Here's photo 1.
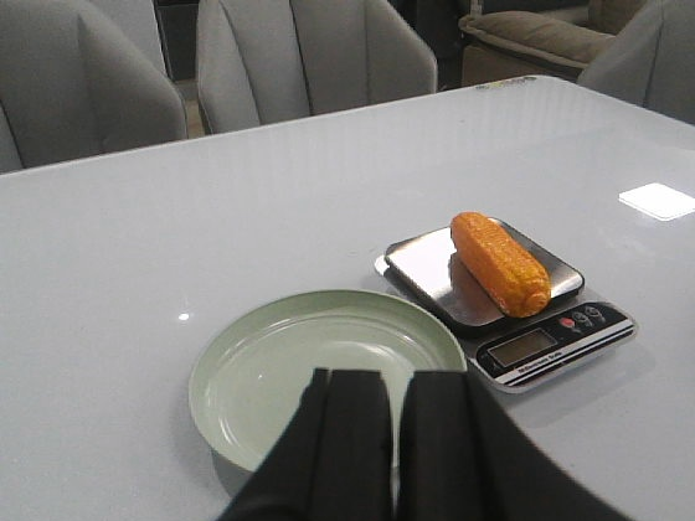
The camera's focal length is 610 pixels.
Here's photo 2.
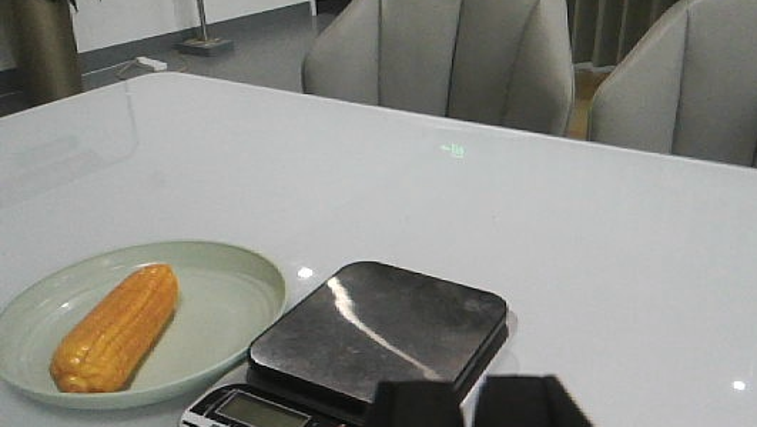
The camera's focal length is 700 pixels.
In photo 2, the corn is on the left.
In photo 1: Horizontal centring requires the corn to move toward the left.
